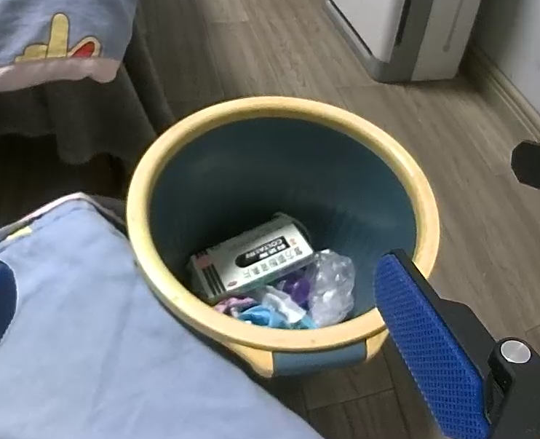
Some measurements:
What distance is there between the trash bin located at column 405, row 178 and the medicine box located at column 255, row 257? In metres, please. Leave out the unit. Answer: 0.194
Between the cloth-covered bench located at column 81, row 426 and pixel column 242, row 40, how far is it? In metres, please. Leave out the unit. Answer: 0.925
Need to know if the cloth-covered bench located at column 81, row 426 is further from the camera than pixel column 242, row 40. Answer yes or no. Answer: No.
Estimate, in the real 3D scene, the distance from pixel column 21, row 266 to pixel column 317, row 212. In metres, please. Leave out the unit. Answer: 0.333
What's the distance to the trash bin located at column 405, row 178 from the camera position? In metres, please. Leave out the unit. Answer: 0.402
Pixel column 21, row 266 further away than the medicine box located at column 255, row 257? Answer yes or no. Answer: No.
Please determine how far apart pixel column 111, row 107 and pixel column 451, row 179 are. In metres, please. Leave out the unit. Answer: 0.598
